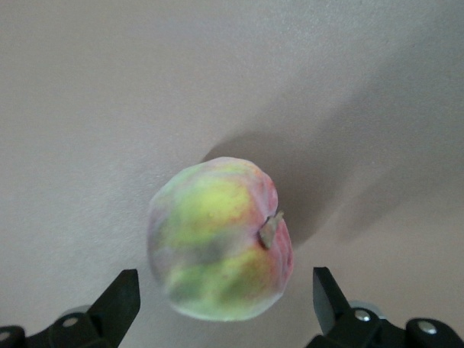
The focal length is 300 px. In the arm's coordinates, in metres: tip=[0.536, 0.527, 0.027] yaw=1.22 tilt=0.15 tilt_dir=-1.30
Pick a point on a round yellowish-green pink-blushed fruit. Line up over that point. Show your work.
Round yellowish-green pink-blushed fruit: pixel (220, 239)
Where the gripper would land: (232, 254)
Error right in the picture ~ 0.007 m (measured parallel to the ground, though from here the point appears left of the landing spot)
Error up in the picture ~ 0.043 m
Picture right, in the arm's axes = (cos(yaw), sin(yaw)) = (cos(1.22), sin(1.22)) = (0.344, 0.939)
Picture up, in the arm's axes = (-sin(yaw), cos(yaw)) = (-0.939, 0.344)
Move = error right * picture right + error up * picture up = 0.007 * (0.344, 0.939) + 0.043 * (-0.939, 0.344) = (-0.038, 0.021) m
Goal = tip + move = (0.536, 0.527) + (-0.038, 0.021) = (0.498, 0.548) m
Length of the move = sqrt((-0.038)**2 + 0.021**2) = 0.043 m
Lined up before moving (within 0.02 m)? 0.043 >= 0.02, so no
